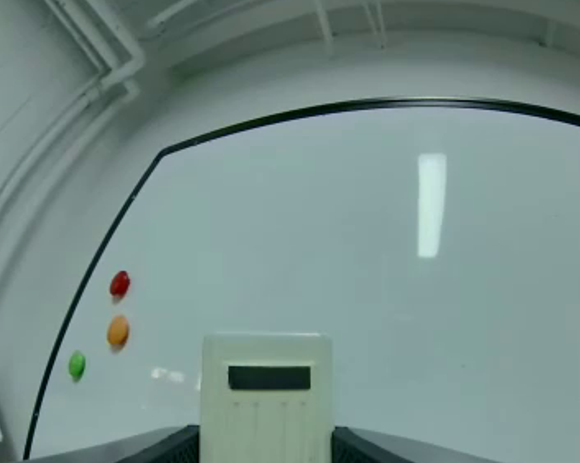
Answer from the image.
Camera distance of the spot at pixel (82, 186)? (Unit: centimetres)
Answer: I'd estimate 138.4 centimetres.
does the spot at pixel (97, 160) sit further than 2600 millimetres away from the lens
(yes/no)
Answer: No.
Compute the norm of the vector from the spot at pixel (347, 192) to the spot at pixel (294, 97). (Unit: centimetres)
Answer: Around 104.2 centimetres.
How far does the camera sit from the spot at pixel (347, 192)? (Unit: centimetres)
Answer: Estimated at 19.0 centimetres.
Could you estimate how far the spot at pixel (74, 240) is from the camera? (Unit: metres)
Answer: 1.051 metres.
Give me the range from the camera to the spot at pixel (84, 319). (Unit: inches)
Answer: 9.2 inches or so.
